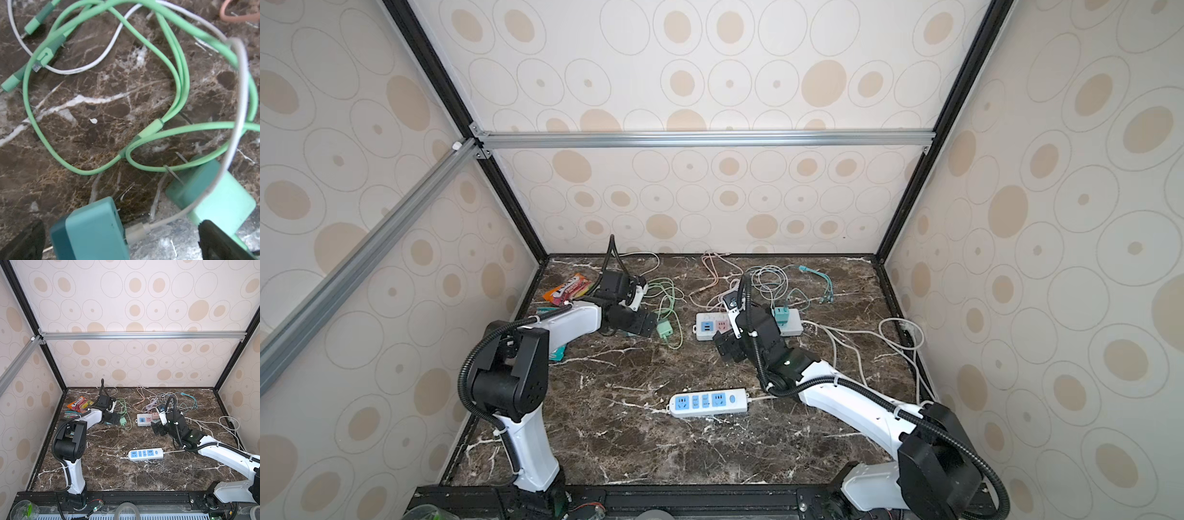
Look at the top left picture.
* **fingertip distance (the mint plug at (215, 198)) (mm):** 66
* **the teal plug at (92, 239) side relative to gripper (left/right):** left
